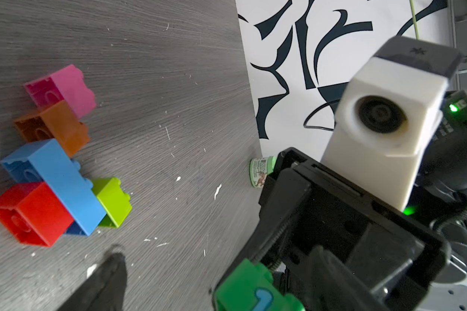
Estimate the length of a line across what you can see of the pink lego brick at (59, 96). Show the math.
True span ≈ 3.6 cm
Edges: (38, 106), (86, 86)
Apparent span = √((86 - 38)² + (106 - 86)²) = 52 px
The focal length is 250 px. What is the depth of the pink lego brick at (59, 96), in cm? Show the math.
Depth = focal length · true span / apparent span = 250 · 3.6 / 52 = 17.3 cm
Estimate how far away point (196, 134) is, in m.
0.38
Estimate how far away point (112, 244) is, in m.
0.22
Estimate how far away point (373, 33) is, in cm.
56.7
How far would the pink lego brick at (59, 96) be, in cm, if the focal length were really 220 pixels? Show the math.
Depth = focal length · true span / apparent span = 220 · 3.6 / 52 = 15.2 cm
